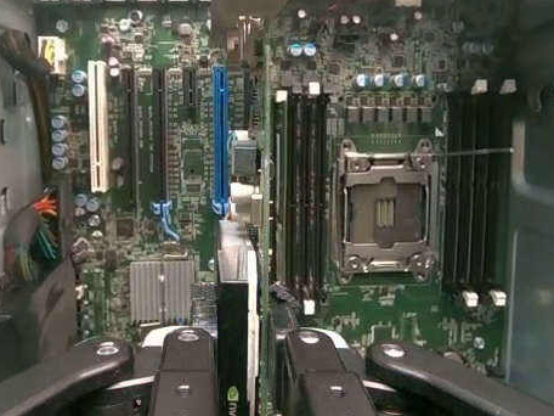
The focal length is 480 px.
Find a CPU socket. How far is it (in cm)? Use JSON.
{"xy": [384, 218], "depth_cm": 33.6}
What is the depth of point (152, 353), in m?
0.108
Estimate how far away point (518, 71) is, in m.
0.325
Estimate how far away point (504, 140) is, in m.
0.335
